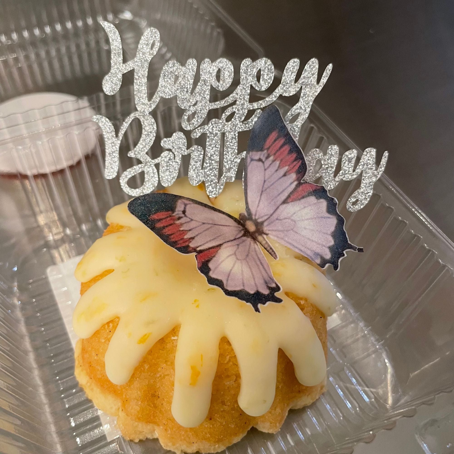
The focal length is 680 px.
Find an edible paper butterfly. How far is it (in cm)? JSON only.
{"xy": [260, 219], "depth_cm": 22.2}
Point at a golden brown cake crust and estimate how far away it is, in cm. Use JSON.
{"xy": [159, 387], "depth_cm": 23.4}
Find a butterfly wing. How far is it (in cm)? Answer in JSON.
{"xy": [290, 195], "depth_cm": 22.3}
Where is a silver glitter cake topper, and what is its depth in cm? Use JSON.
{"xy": [220, 126], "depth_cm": 24.4}
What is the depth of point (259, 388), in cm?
22.4
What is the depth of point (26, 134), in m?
0.289
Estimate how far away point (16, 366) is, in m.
0.261
